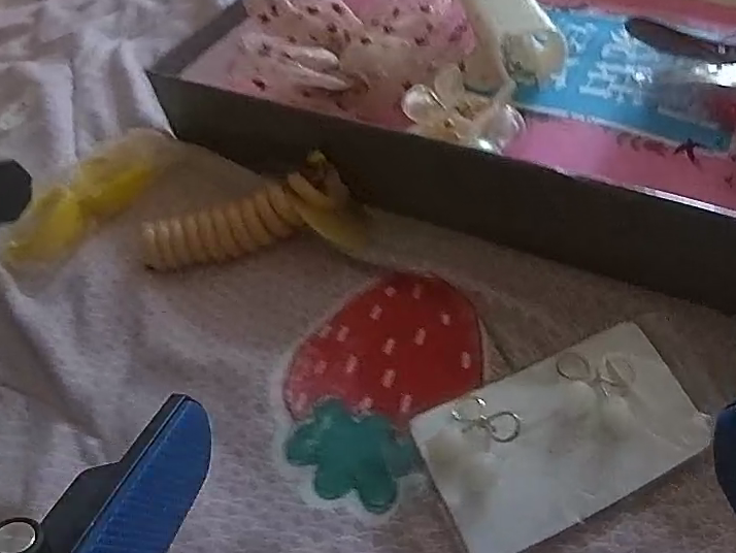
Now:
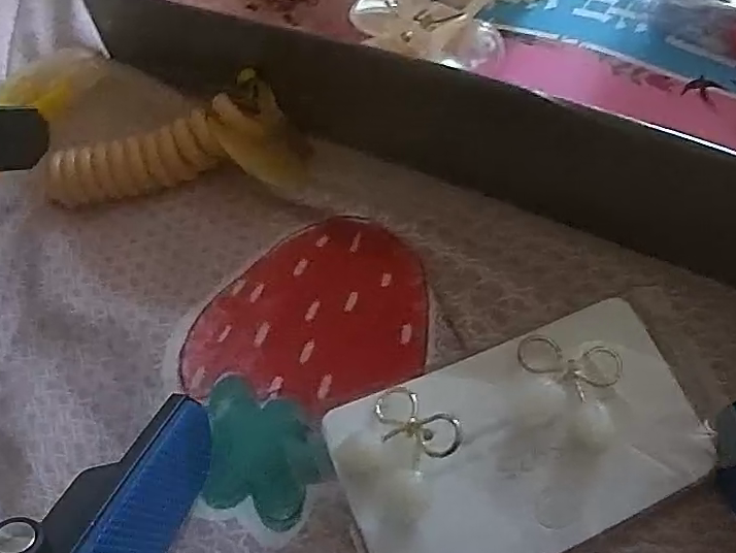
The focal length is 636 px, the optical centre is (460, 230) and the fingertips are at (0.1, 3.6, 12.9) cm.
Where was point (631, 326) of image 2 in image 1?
[641, 342]
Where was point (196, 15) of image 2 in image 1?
[267, 107]
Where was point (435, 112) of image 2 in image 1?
[475, 187]
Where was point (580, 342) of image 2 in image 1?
[602, 354]
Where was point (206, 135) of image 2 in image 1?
[285, 207]
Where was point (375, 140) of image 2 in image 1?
[426, 209]
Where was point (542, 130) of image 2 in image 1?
[562, 199]
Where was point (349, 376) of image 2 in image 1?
[424, 393]
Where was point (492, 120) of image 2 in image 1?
[521, 192]
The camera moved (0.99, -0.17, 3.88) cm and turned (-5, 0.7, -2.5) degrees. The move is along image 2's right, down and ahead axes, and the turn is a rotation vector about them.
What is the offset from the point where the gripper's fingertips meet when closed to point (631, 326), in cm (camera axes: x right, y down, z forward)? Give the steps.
In image 1: (641, 342)
Lens distortion: too large to triangulate
Depth by eye ≈ 11.9 cm
Right of the camera = (x − centre x) × depth / focal length = (631 − 460) × 11.9 / 636 = 3.2 cm
Down from the camera = (y − centre y) × depth / focal length = (326 − 230) × 11.9 / 636 = 1.8 cm
From the fingertips = (right, down, depth) − fingertips = (3.2, 1.8, 11.9) − (0.1, 3.6, 12.9) = (3.1, -1.8, -1.0) cm
Would the fingertips close on that exact spot? no
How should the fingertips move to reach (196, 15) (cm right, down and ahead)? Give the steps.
In image 1: (267, 107)
Lens distortion: too large to triangulate
Depth by eye ≈ 15.6 cm
Right of the camera ≈ -7.2 cm
Down from the camera ≈ -5.9 cm
From the fingertips = (right, down, depth) − fingertips = (-7.2, -5.9, 15.6) − (0.1, 3.6, 12.9) = (-7.3, -9.5, 2.7) cm
Would the fingertips close on that exact spot? no
